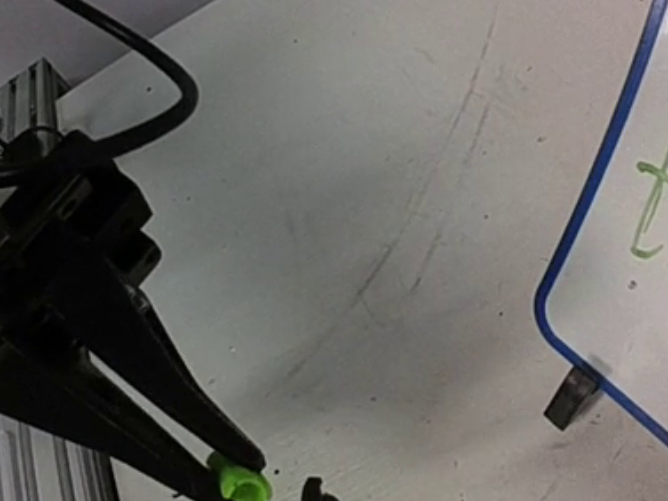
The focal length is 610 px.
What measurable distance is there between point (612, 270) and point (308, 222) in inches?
8.20

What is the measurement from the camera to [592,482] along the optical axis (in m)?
0.264

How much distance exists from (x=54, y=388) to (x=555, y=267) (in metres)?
0.209

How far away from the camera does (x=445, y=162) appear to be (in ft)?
1.263

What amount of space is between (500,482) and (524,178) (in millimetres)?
178

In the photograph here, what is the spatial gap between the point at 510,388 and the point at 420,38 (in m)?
0.278

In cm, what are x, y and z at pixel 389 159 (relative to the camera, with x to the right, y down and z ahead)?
(3.7, -6.0, 40.0)

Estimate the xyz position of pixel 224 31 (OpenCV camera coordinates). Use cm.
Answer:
(-10.0, -20.5, 53.9)

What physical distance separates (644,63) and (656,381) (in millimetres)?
131

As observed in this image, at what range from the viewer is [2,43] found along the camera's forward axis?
0.538 m

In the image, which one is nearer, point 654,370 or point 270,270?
point 654,370

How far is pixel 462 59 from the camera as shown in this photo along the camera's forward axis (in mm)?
425

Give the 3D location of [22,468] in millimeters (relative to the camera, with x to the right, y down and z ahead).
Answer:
(-203, 148, 352)

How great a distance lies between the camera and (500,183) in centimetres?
36.4

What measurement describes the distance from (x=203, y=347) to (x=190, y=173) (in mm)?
149

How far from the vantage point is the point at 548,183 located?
13.87 inches

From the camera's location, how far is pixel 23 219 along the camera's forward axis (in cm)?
15.6

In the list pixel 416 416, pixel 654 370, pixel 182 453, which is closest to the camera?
pixel 182 453

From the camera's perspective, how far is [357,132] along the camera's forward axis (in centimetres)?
42.2

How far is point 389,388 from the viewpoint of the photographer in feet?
1.060

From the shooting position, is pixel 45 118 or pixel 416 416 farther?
pixel 45 118

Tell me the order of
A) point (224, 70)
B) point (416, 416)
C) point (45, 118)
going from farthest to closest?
point (45, 118)
point (224, 70)
point (416, 416)

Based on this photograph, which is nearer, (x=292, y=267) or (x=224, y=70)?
(x=292, y=267)
